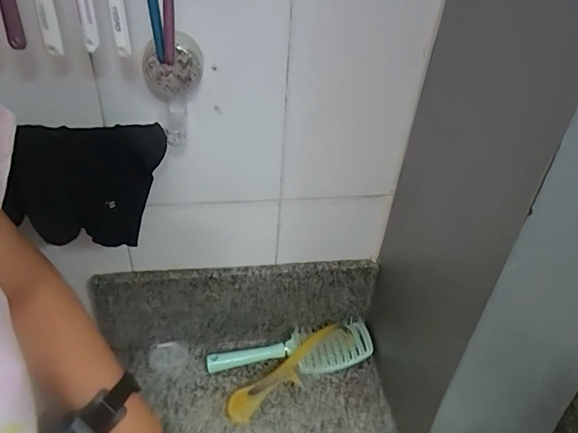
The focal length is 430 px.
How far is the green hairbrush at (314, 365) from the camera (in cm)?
67.3
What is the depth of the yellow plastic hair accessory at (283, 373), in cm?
64.5
